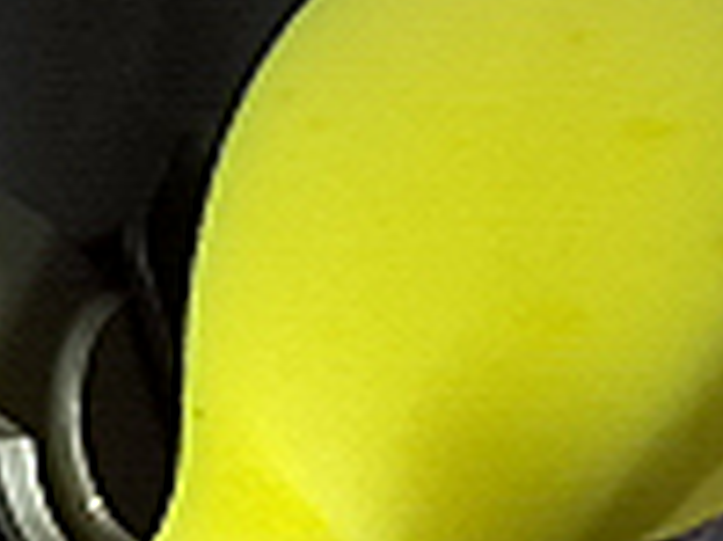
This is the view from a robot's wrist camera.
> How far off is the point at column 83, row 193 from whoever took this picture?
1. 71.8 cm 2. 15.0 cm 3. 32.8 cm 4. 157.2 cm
3
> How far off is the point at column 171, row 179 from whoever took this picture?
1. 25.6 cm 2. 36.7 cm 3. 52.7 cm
1
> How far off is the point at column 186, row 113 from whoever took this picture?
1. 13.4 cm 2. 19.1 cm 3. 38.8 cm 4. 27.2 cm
4
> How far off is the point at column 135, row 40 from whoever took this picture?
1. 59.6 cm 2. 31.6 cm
2
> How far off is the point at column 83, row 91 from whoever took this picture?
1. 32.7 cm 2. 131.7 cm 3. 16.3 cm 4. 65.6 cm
1
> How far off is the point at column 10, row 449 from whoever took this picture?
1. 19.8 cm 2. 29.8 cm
1
